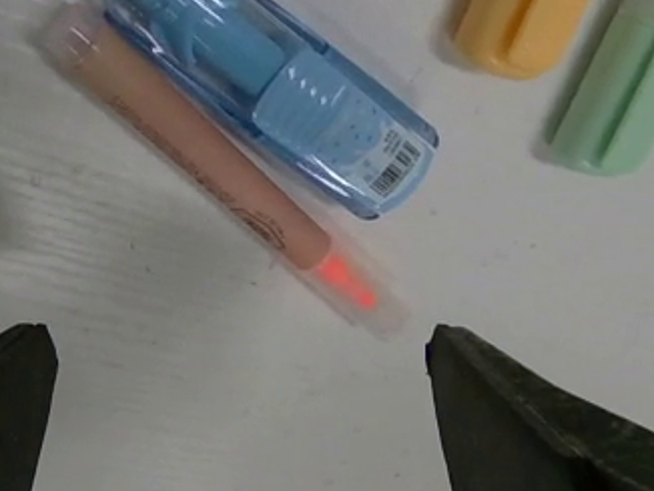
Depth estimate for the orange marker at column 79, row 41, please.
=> ~5.7 inches.
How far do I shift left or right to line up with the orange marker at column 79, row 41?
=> Left 1.2 inches.
